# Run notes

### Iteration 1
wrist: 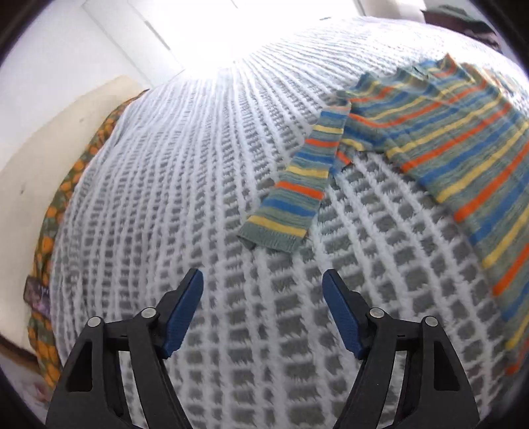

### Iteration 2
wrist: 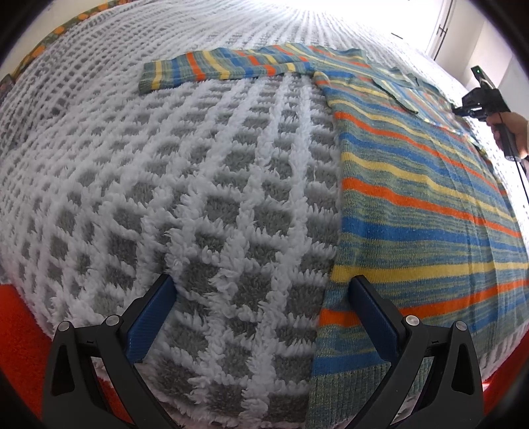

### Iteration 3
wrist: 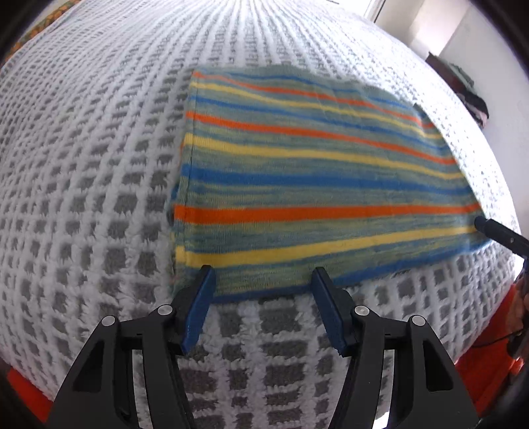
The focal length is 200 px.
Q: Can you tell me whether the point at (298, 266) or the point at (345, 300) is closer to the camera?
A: the point at (345, 300)
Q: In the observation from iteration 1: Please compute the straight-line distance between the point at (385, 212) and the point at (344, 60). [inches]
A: around 18.4 in
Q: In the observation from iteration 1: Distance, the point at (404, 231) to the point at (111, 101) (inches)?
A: around 45.6 in
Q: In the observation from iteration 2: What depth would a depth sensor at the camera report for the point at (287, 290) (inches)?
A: around 3.8 in
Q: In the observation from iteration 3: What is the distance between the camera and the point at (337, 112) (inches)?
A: around 7.3 in
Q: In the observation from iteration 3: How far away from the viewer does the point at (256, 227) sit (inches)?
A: around 4.9 in
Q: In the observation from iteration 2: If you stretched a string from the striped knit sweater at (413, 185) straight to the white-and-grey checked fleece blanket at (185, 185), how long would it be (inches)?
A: around 6.5 in
